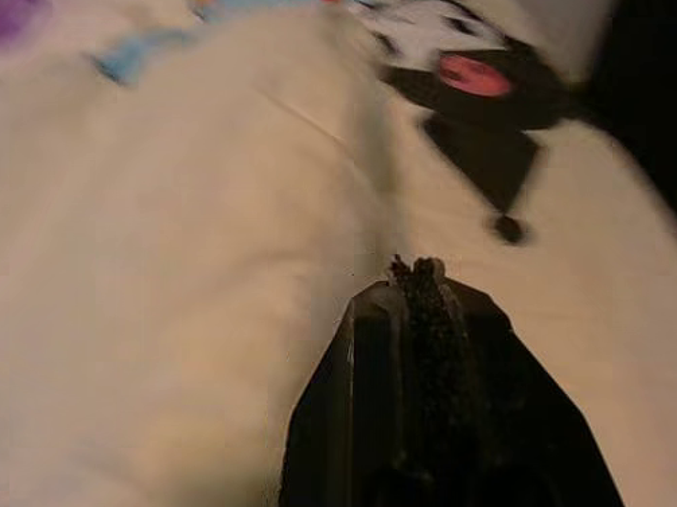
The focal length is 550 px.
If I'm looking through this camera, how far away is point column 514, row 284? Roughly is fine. Approximately 21 centimetres.
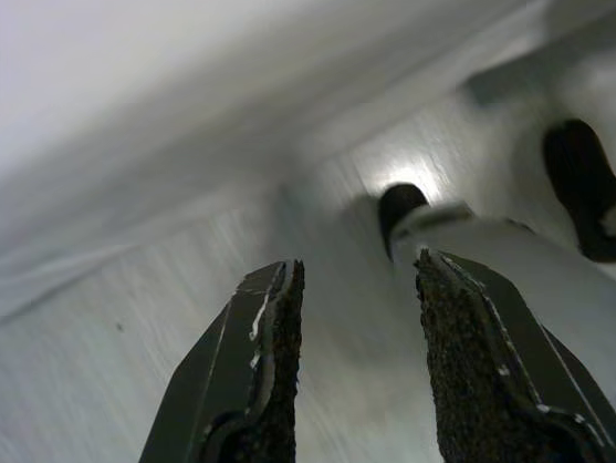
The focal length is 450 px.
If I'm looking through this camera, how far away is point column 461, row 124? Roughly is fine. Approximately 58 centimetres.
